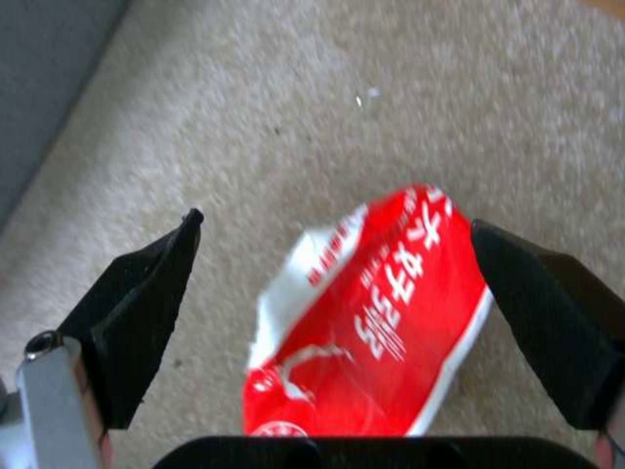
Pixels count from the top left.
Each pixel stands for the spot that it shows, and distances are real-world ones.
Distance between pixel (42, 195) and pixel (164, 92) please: 15.6 centimetres
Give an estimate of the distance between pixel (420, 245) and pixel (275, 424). 10.3 centimetres
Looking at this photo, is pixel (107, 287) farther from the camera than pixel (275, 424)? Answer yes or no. No
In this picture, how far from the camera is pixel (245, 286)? 24.0 centimetres
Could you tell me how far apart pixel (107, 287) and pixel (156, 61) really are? 28.0 centimetres
